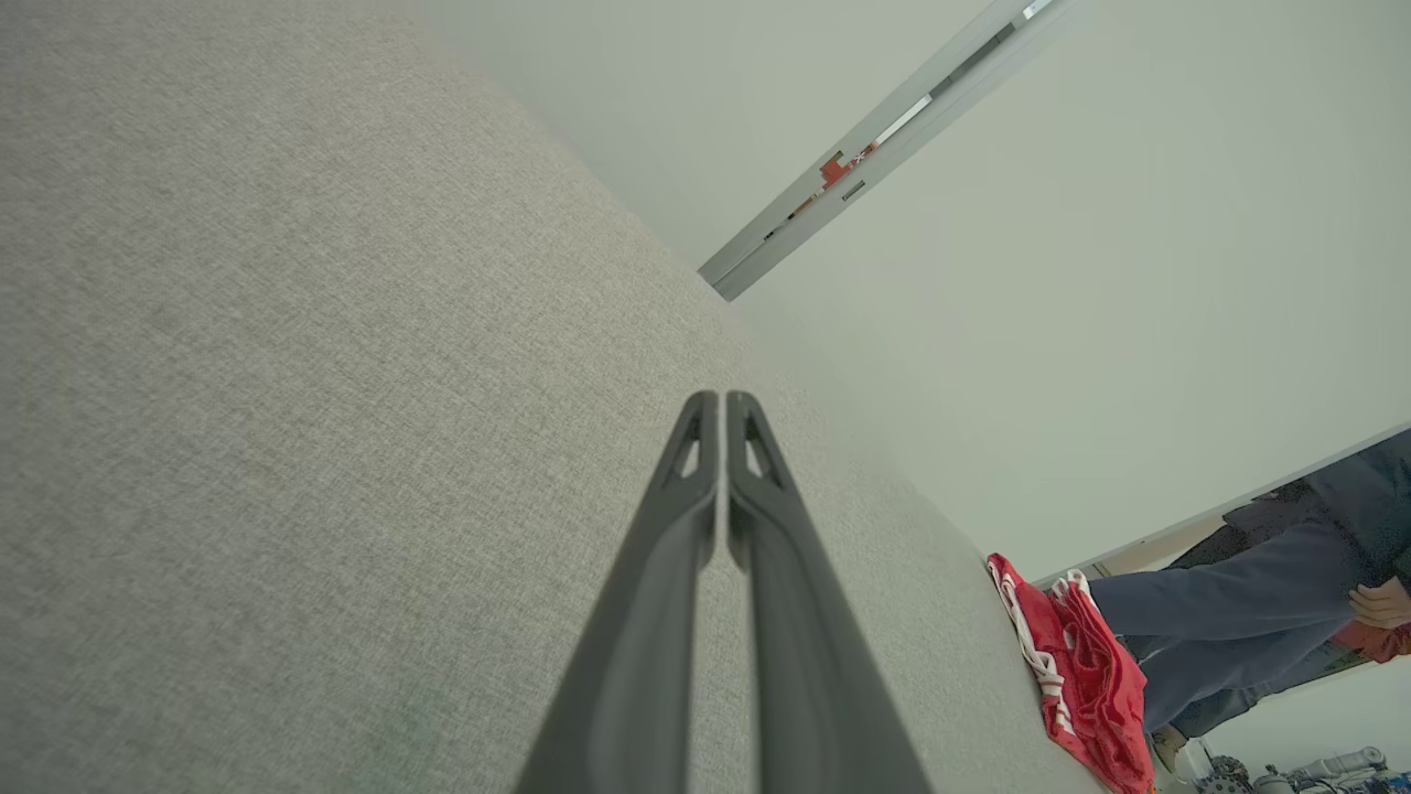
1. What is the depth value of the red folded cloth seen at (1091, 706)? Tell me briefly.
Estimated at 47.2 centimetres.
